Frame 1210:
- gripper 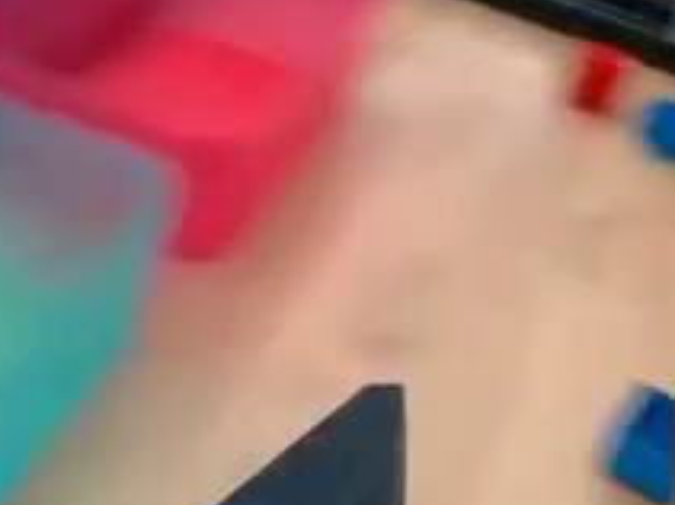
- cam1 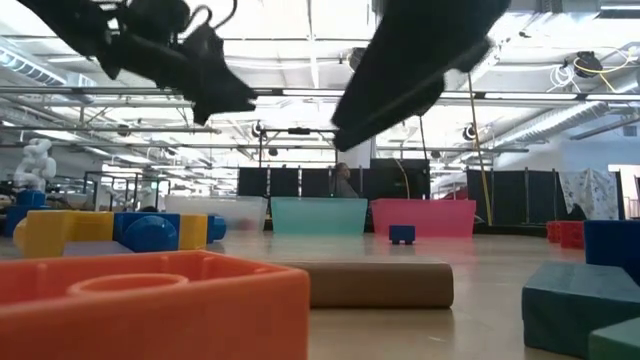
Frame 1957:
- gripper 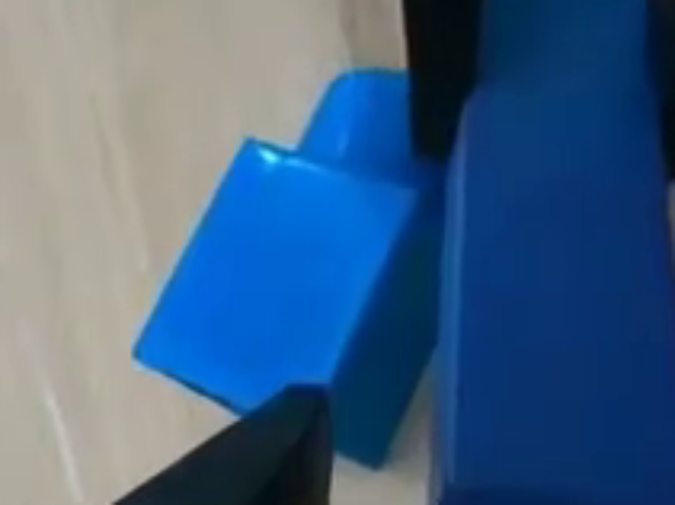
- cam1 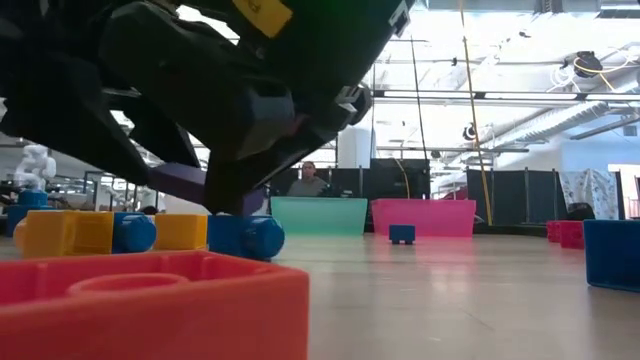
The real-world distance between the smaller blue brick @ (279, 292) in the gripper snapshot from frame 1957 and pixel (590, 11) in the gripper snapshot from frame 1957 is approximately 6 centimeters.
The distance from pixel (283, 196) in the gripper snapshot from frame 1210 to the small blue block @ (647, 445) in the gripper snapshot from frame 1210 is 19 centimeters.
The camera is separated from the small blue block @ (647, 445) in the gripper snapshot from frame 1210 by 36 centimeters.
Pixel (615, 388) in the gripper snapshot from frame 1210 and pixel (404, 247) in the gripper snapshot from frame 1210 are 11 centimeters apart.
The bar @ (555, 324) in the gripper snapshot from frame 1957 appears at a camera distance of 11 centimeters.
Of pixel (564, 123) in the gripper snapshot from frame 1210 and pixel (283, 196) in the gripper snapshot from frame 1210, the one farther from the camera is pixel (564, 123) in the gripper snapshot from frame 1210.
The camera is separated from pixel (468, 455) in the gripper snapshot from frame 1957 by 10 centimeters.
